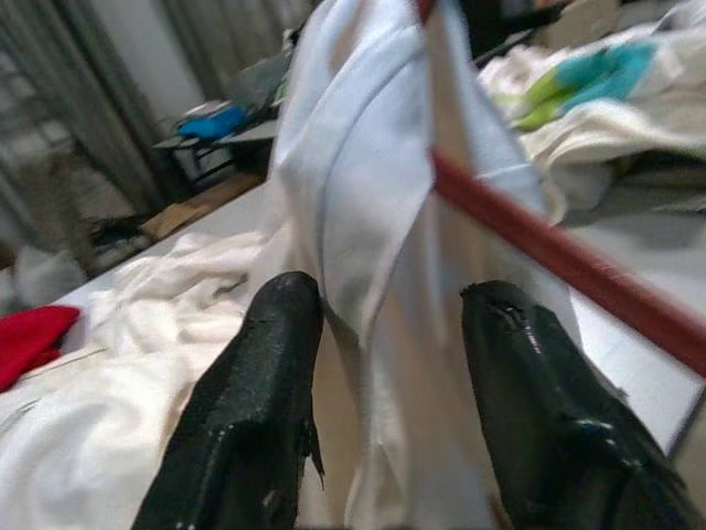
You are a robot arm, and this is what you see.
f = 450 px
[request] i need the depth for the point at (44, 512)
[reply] 18.6 cm.
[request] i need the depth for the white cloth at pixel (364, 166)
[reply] 8.5 cm.
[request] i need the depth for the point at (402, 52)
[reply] 9.0 cm.
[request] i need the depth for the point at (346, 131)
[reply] 8.8 cm.
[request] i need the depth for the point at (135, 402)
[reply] 21.9 cm.
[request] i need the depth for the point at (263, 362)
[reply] 6.4 cm.
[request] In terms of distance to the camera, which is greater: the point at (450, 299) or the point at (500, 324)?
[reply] The point at (450, 299).
